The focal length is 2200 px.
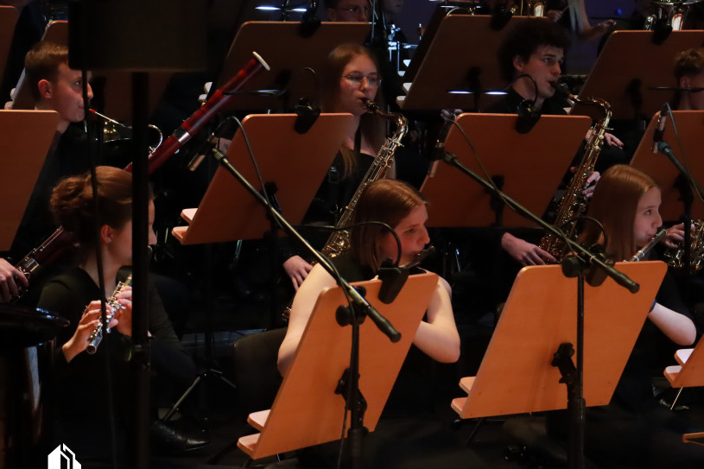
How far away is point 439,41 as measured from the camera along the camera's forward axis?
8.16m

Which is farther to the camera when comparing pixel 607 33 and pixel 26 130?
pixel 607 33

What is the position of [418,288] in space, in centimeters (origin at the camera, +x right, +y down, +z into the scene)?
(14, 12, 475)

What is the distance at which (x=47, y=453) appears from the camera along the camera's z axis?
4155 mm

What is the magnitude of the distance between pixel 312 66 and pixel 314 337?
12.6 feet

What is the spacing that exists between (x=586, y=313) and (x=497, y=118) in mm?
1796

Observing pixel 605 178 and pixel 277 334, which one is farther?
pixel 605 178

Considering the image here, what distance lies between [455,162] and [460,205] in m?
1.98

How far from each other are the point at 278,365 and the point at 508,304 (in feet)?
1.97

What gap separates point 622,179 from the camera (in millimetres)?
6408

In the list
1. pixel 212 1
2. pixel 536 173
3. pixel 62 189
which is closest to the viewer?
pixel 62 189

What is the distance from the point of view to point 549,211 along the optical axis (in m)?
8.53

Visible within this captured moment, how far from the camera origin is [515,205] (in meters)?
4.87

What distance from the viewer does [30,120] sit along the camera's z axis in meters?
5.84

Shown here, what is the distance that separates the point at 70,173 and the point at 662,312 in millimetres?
2184

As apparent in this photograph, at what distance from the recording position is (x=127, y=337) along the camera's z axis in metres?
5.02

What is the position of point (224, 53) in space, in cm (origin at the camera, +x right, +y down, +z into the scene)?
(-48, -68, 829)

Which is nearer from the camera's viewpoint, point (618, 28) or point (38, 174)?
point (38, 174)

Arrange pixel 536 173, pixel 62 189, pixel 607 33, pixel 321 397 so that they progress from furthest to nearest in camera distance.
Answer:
1. pixel 607 33
2. pixel 536 173
3. pixel 62 189
4. pixel 321 397

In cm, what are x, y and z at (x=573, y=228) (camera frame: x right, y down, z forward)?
(81, -2, 803)

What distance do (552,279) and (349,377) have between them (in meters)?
0.59

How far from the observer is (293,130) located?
6.51 m

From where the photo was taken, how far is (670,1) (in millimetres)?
9961
